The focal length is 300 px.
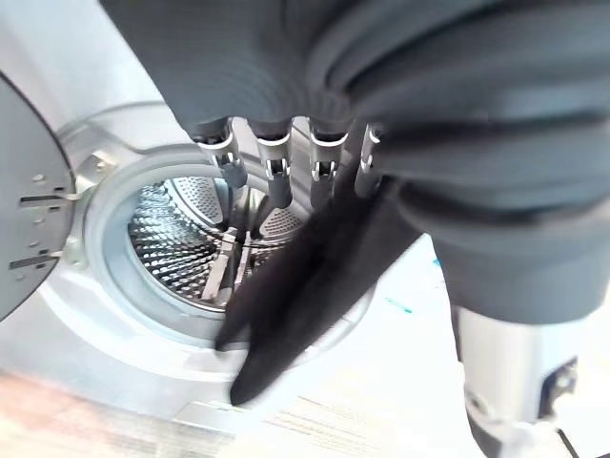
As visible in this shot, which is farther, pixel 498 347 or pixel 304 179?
pixel 304 179

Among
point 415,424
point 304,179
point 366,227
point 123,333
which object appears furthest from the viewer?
point 415,424

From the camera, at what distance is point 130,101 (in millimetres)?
273

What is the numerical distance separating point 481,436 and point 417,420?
3.395ft

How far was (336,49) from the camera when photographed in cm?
6.0

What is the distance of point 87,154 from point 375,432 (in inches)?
35.11

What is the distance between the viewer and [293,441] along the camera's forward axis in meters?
0.673

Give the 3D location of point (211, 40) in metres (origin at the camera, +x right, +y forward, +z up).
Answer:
(-0.021, 0.061, 0.042)

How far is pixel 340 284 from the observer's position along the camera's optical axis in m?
0.174

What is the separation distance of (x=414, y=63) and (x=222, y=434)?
2.286 feet

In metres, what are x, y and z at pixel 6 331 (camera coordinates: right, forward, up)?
(-0.440, 0.424, -0.123)

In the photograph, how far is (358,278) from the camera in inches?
6.52

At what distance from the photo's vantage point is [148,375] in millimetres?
508

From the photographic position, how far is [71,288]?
0.397 meters

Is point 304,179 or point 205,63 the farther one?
point 304,179

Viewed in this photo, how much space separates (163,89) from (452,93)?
6.7 centimetres

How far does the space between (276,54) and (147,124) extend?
281 millimetres

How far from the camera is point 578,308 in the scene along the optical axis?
0.250 feet

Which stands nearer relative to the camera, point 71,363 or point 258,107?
point 258,107

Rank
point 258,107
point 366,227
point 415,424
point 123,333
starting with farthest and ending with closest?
1. point 415,424
2. point 123,333
3. point 366,227
4. point 258,107

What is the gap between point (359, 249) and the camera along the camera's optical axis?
0.517 ft

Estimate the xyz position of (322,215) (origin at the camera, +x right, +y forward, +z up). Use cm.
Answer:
(0.6, 16.9, 1.8)

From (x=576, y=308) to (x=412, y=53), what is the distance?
0.243ft
